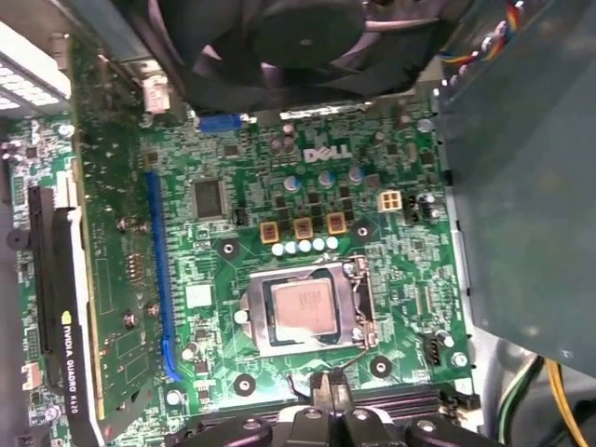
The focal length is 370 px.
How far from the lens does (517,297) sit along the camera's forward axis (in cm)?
16.7

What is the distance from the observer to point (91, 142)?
14.4 cm

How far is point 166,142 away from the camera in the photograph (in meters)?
0.206

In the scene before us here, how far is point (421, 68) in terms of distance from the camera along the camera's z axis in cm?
14.3

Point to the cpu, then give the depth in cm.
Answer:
(304,305), 19.8 cm

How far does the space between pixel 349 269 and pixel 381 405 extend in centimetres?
7.4

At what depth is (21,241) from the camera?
197 mm

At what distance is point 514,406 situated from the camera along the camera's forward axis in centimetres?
19.2

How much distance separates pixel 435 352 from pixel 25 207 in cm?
23.9

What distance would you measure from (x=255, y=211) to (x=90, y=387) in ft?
0.367

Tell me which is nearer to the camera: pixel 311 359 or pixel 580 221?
pixel 580 221

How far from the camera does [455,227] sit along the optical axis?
0.700ft

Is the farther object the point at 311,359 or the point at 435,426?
the point at 311,359

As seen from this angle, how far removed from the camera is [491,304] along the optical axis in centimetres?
19.1

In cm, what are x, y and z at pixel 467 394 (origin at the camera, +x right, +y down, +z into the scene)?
(8.6, 8.5, 18.6)

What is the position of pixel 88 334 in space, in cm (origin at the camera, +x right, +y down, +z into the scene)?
(-7.6, 3.8, 13.1)

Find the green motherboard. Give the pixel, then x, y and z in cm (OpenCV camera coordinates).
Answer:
[410,280], at (6.2, 2.9, 20.5)

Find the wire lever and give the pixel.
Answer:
(352,360)

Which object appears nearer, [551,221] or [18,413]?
[551,221]

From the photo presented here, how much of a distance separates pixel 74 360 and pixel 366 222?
0.490ft
